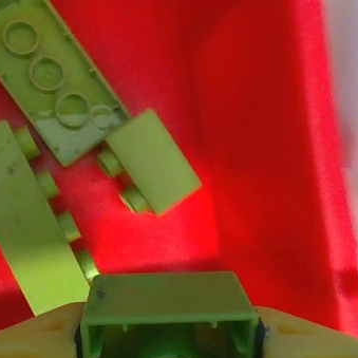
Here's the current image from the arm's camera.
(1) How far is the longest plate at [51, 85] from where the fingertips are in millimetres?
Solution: That's about 99 mm.
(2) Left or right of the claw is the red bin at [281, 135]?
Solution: Right.
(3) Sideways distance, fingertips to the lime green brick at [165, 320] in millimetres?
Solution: It's 1 mm left.
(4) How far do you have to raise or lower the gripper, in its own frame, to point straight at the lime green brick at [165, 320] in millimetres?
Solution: You need 15 mm up.
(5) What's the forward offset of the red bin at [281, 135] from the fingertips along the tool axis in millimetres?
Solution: Looks like 43 mm.
